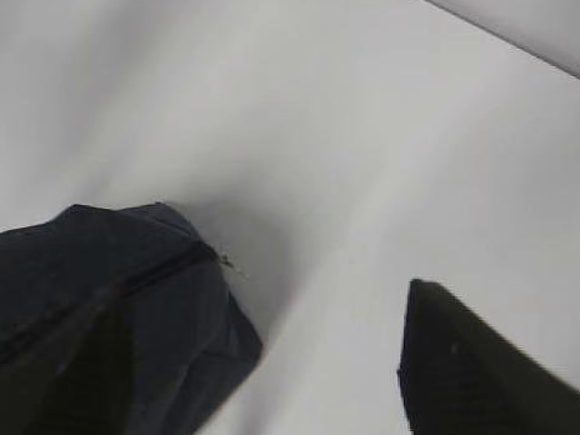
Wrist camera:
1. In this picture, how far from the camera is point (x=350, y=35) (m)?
Estimated at 0.449 metres.
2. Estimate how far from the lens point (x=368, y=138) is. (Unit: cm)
Estimated at 42.8 centimetres.
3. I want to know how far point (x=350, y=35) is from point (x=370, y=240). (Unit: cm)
About 15.4 centimetres.
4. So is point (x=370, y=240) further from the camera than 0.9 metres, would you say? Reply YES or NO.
NO
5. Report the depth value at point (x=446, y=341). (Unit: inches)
3.8 inches.
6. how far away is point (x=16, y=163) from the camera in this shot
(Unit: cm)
About 46.8 centimetres.
